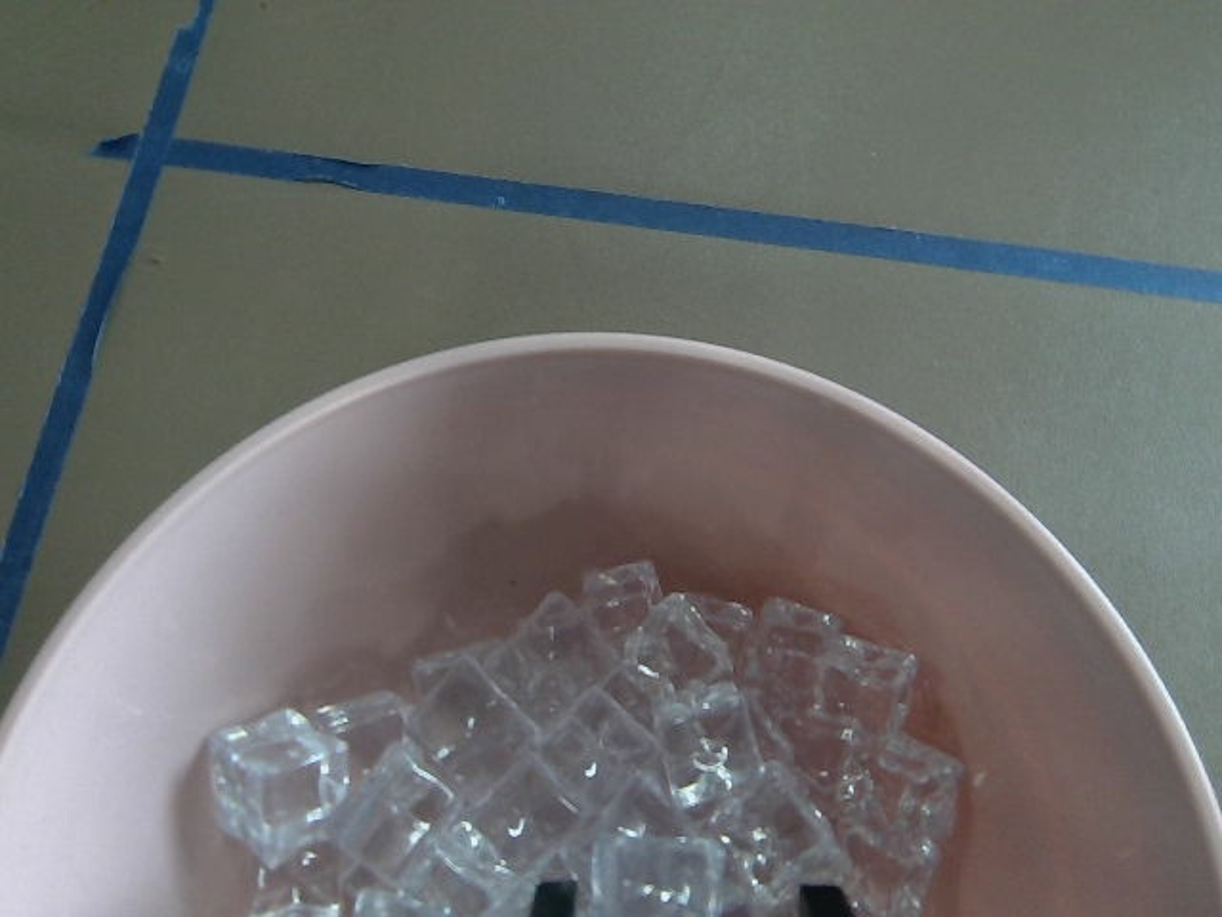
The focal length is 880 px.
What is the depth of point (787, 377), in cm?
15.6
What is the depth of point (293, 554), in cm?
17.8
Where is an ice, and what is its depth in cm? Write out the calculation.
Location: (277, 772)
Opposite edges: (216, 809), (347, 766)
Apparent span = sqrt((347 - 216)**2 + (809 - 766)**2) = 138 px
True span ~ 2.8 cm
Distance = focal length * true span / apparent span = 880 * 2.8 / 138 = 17.9 cm
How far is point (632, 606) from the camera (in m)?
0.210
